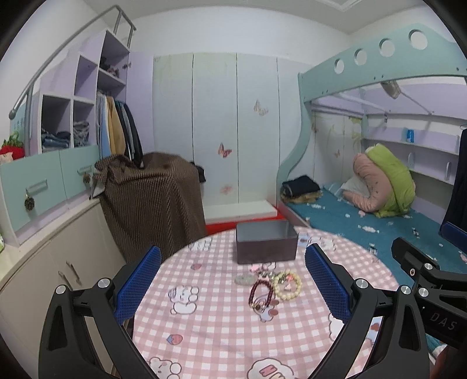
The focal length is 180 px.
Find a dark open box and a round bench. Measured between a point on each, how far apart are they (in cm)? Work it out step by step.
Dark open box: at (267, 248), depth ≈ 39.5 cm
Round bench: at (221, 329), depth ≈ 23.8 cm
Difference in the image plane ≈ 14.0 cm
Depth difference = 39.5 - 23.8 = 15.7 cm
Total distance = √(difference in the image plane² + depth difference²) = √(14.0² + 15.7²) = 21.0 cm
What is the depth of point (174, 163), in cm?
102.5
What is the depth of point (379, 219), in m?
1.089
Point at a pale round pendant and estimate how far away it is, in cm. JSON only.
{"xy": [244, 280], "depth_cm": 34.8}
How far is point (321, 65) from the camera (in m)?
1.056
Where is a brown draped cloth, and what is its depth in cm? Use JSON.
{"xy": [152, 198], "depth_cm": 83.6}
